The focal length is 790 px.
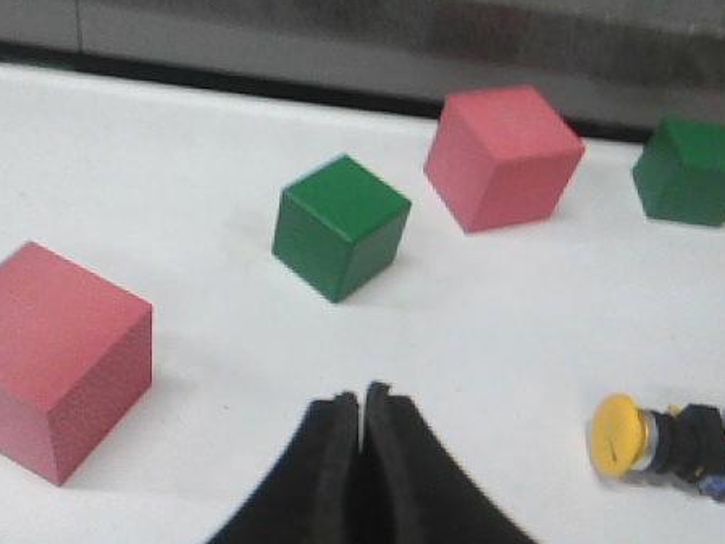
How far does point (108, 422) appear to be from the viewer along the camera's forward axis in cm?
33.2

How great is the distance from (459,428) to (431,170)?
0.571ft

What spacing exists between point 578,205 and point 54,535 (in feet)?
1.146

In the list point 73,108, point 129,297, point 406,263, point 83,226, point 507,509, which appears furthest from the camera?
point 73,108

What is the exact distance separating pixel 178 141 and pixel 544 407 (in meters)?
0.260

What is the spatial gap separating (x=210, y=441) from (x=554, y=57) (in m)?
0.318

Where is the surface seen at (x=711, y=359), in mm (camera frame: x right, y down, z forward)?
(189, 47, 434)

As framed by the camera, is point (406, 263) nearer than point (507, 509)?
No

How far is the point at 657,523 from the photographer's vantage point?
361 millimetres

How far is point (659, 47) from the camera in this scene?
492mm

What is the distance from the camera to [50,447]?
296 mm

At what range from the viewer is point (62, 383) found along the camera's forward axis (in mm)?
285

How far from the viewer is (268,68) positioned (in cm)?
50.4

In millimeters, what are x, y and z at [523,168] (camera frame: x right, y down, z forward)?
(88, -57, 434)

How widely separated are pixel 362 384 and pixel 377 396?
0.859ft

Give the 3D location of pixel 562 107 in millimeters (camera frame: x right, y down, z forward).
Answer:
(133, -110, 529)

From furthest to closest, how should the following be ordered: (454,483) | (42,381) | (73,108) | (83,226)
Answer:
(73,108) > (83,226) > (42,381) > (454,483)

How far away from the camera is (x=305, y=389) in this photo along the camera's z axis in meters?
0.373

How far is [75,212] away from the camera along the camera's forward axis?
0.418m

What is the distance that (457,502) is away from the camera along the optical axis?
86 mm

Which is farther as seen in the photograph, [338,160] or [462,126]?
[462,126]

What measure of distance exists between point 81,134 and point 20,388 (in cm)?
21.9

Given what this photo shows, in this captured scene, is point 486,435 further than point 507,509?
Yes
